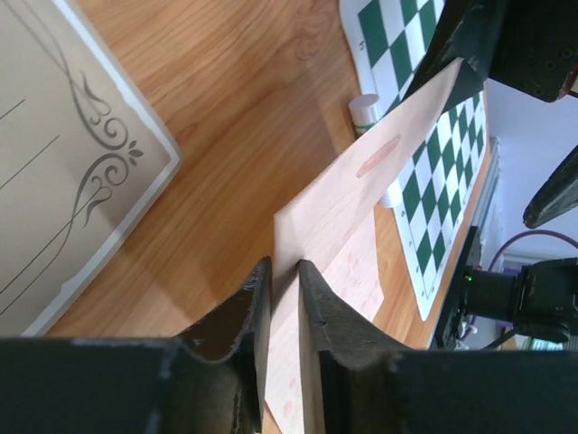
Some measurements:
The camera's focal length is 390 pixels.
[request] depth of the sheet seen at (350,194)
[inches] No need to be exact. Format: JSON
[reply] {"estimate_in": 6}
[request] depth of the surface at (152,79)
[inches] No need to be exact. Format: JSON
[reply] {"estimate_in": 5}
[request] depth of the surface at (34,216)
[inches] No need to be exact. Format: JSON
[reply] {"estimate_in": 4}
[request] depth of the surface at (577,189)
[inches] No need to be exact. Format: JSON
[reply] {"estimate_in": 6}
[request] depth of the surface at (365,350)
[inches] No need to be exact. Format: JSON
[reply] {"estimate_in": 3}
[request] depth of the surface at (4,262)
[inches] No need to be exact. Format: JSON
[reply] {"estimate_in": 4}
